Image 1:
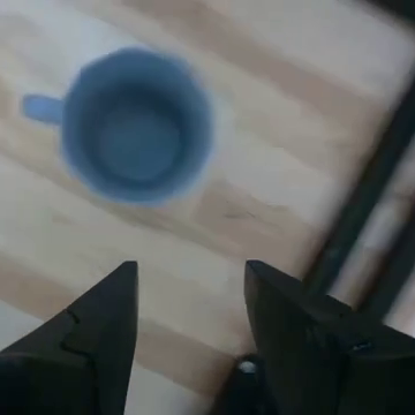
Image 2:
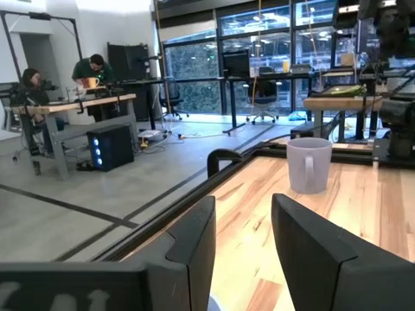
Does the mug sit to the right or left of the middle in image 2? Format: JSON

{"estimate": "right"}

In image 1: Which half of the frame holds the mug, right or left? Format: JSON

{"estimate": "left"}

